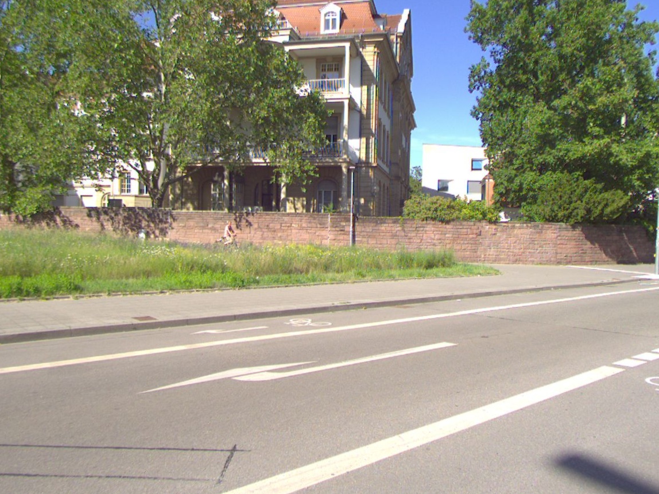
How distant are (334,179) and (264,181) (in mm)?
6948

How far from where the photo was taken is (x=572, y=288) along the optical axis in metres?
18.6

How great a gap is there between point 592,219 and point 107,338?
104ft

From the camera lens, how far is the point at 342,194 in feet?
131

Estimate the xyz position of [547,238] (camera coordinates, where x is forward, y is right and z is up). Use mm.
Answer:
(32285, 11979, 445)

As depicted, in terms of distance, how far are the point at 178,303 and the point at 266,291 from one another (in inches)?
115

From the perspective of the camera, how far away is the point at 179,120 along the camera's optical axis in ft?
87.5

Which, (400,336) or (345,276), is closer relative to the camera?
(400,336)

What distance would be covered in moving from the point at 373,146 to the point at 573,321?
3241cm

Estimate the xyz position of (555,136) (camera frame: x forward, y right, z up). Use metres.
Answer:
(34.55, 13.33, 6.33)

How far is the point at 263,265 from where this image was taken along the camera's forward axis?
17.0 m

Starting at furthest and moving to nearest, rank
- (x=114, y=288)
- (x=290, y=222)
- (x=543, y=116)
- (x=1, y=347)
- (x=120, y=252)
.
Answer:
(x=543, y=116) > (x=290, y=222) > (x=120, y=252) > (x=114, y=288) > (x=1, y=347)

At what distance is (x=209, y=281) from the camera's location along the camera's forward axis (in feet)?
44.6

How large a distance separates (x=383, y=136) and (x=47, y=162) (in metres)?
25.7

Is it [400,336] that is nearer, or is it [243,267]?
[400,336]

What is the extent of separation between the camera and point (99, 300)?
10.9m

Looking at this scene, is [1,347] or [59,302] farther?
[59,302]

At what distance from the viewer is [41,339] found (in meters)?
7.99

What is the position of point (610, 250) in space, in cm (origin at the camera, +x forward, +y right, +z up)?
(3478, 1653, -18)

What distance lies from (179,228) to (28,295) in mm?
21243

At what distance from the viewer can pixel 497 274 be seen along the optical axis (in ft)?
70.4

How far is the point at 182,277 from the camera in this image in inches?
524

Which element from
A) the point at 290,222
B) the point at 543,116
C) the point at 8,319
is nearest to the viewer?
the point at 8,319
